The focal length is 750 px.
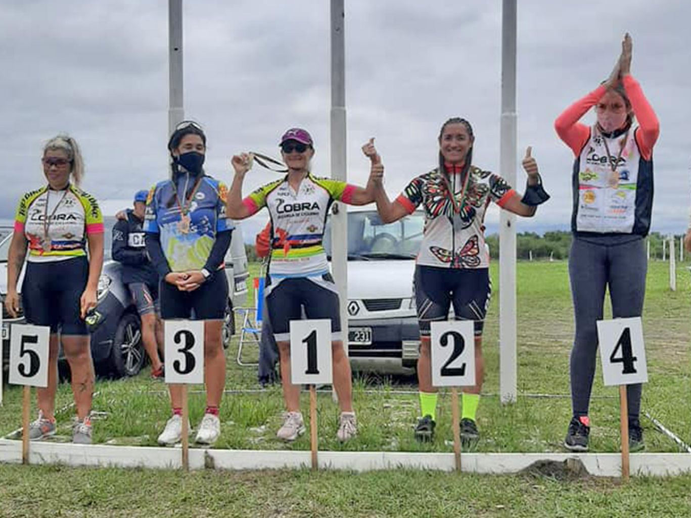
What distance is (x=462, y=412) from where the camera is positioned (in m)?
4.81

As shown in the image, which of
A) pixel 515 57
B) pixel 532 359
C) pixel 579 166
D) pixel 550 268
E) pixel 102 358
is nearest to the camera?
pixel 579 166

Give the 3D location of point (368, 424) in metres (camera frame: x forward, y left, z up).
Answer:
(5.09, -0.16, -1.12)

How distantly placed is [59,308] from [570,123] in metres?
3.34

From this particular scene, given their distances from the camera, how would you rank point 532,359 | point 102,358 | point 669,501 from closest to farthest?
point 669,501, point 102,358, point 532,359

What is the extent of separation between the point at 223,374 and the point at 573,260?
7.58 feet

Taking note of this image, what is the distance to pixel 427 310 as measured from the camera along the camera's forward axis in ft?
15.1

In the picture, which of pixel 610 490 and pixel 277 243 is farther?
pixel 277 243

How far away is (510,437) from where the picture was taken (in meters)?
4.74

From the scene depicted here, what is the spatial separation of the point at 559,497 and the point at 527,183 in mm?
1798

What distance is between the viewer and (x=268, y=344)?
22.9 feet

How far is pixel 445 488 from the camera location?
3.93 m

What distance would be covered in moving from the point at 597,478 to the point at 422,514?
1.14 meters

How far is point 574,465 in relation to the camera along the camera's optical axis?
4167 mm

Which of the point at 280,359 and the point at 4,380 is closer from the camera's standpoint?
the point at 280,359

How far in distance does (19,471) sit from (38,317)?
947mm

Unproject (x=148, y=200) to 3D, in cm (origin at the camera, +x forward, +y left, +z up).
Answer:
(482, 126, 37)

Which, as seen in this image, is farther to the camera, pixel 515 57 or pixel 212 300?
pixel 515 57

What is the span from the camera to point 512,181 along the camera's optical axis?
19.0ft

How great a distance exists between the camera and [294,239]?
4683mm

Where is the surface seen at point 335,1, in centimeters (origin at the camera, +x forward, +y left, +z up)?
(600, 8, 205)

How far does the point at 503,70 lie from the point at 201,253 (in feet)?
9.33

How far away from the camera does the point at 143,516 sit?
3637 mm
